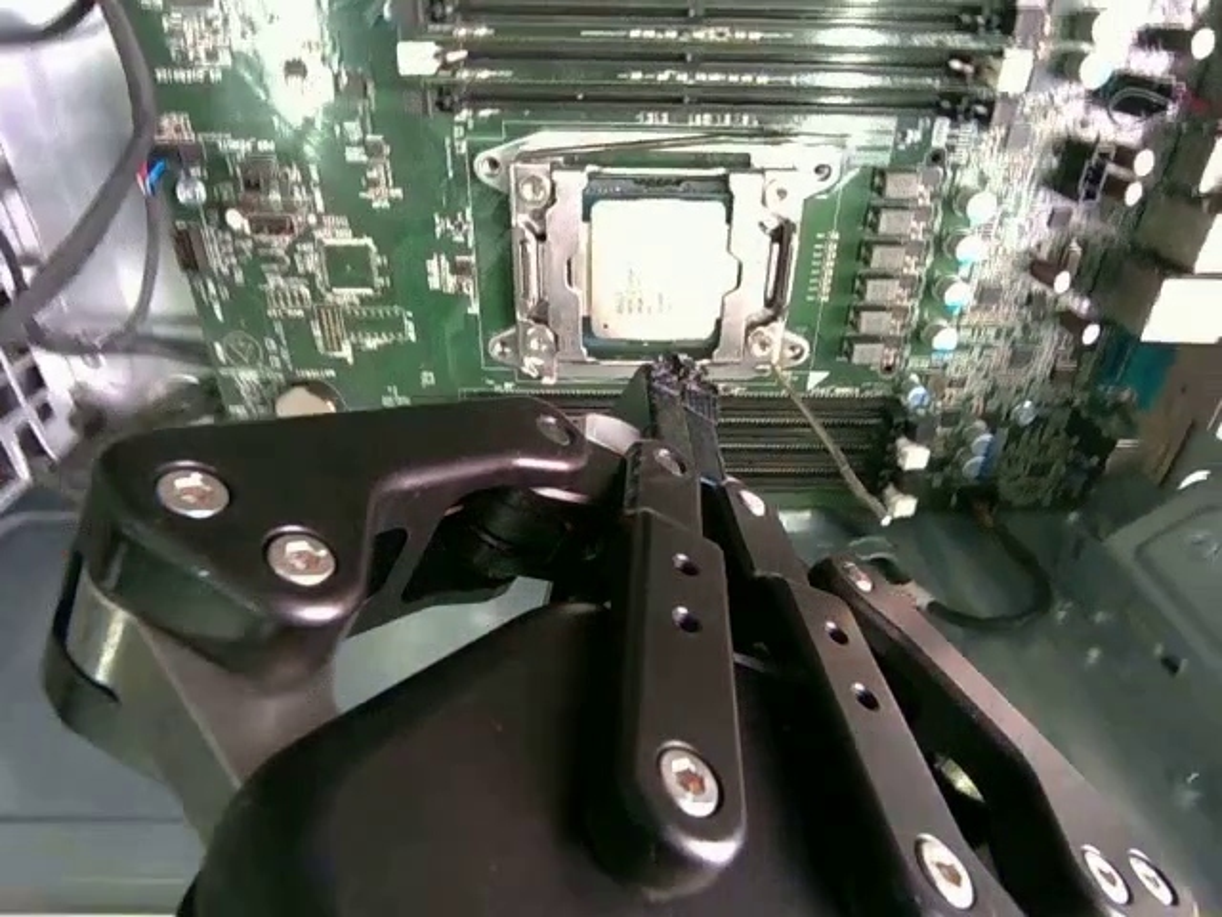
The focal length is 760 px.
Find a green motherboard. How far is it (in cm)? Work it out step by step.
Pixel: (440, 199)
Opposite edges: (176, 253), (1104, 253)
Apparent size = 1104 - 176 = 928 px
Physical size: about 27.8 cm
Depth = focal length * physical size / apparent size = 760 * 27.8 / 928 = 22.8 cm
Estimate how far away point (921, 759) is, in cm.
7.9
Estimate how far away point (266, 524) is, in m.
0.072
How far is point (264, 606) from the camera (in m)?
0.065
